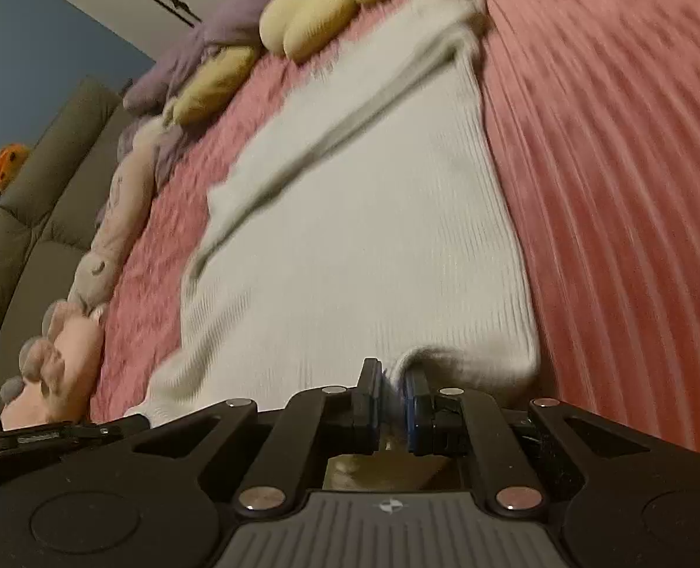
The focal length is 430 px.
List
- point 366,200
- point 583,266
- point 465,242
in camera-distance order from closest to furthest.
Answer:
1. point 583,266
2. point 465,242
3. point 366,200

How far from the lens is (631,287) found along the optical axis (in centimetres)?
15.1

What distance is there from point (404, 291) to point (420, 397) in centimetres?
14.5

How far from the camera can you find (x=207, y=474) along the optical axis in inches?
2.56

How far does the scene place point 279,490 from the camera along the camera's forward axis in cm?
6.0

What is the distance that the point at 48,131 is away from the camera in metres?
1.579

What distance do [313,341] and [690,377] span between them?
224mm

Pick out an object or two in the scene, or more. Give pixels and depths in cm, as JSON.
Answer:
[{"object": "pink bedspread", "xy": [678, 165], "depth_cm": 14.4}, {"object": "grey sofa", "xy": [22, 224], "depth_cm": 141.7}]

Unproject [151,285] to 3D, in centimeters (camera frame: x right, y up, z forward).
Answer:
(-36.8, -0.5, 75.2)

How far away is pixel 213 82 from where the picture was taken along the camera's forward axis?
3.082 ft

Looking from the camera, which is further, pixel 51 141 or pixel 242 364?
pixel 51 141

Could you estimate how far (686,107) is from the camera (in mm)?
145

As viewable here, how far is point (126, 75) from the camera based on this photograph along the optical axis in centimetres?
222.7

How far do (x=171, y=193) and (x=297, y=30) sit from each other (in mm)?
545

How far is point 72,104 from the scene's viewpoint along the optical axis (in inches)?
65.91

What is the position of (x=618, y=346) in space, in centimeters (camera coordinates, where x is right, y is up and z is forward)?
(10.6, -2.6, 14.9)

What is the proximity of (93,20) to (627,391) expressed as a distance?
10.334 feet

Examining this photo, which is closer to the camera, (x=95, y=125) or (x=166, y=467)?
(x=166, y=467)
